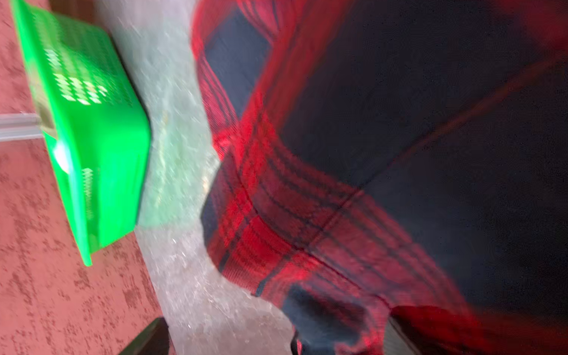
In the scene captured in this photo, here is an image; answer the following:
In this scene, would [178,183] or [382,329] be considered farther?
[178,183]

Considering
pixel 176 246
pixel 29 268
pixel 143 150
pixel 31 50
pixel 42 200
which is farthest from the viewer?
pixel 42 200

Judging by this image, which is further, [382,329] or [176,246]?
[176,246]

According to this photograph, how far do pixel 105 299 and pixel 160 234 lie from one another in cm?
26.3

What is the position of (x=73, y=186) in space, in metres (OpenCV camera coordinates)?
(-0.231, 0.009, 0.269)

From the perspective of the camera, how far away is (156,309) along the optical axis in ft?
1.828

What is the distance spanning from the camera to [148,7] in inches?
10.33

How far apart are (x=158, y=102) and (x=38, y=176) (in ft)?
1.525

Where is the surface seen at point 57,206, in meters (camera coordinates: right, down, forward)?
(-0.499, 0.060, 0.536)

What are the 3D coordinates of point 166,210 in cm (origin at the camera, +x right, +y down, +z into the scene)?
(-17.0, 4.5, 35.9)

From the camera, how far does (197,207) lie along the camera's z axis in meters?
0.283

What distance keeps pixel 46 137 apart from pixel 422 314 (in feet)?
2.201

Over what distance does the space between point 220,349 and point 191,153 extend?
0.809 feet

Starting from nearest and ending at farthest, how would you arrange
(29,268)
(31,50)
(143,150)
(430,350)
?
(430,350) < (31,50) < (143,150) < (29,268)

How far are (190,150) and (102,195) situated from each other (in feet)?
0.559

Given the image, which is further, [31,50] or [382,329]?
[31,50]

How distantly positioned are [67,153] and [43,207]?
417 mm

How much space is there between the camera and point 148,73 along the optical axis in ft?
0.984

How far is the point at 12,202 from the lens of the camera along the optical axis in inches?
19.53

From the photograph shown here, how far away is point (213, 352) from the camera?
0.345 m

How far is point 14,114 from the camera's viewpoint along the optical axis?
525mm

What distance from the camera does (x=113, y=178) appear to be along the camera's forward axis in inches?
12.81

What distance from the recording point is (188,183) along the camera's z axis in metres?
0.284
